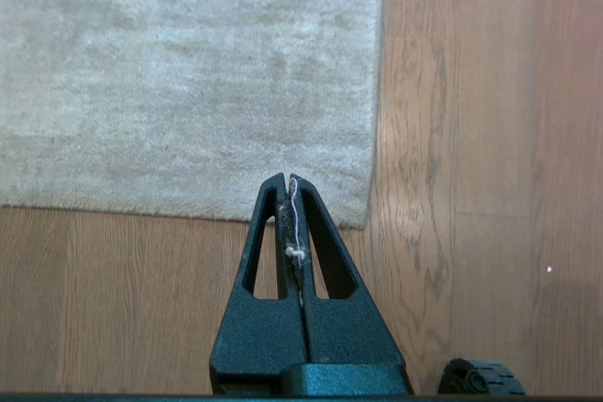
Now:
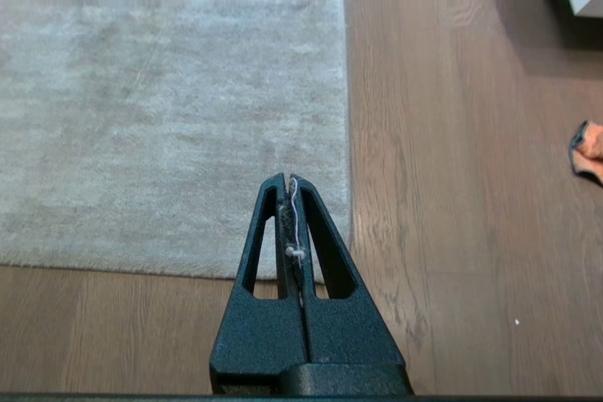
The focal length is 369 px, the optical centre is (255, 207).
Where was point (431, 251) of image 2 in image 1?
[464, 190]
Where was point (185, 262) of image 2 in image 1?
[182, 202]
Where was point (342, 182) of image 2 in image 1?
[367, 105]
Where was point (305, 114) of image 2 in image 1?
[326, 15]
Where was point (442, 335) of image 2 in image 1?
[464, 282]
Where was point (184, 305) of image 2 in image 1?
[183, 249]
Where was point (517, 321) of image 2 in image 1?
[549, 268]
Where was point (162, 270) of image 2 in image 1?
[156, 211]
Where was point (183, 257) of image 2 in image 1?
[180, 196]
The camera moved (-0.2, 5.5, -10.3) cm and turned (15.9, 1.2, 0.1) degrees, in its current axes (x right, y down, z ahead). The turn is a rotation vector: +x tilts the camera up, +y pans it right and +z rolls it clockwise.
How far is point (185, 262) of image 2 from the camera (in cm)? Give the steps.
In image 1: (182, 202)
Lens distortion: small
Corrected for the turn = (182, 202) rotated by (-15.9, -1.2, -0.1) degrees = (171, 307)
Parallax in y = 307 - 262 = 45 px
Pixels from centre = 307 - 207 = 100 px
Depth = (focal length · move down - pixels from centre · move ahead) / parallax = (369 · 5.5 - 100 · (-10.3)) / 45 = (2029.5 - (-1030)) / 45 = 3059.5 / 45 = 68.0 cm
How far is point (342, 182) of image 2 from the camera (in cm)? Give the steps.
In image 1: (367, 105)
Lens distortion: small
Corrected for the turn = (367, 105) rotated by (-15.9, -1.2, -0.1) degrees = (355, 210)
Parallax in y = 210 - 182 = 28 px
Pixels from centre = 210 - 207 = 3 px
Depth = (focal length · move down - pixels from centre · move ahead) / parallax = (369 · 5.5 - 3 · (-10.3)) / 28 = (2029.5 - (-30.9)) / 28 = 2060.4 / 28 = 73.6 cm
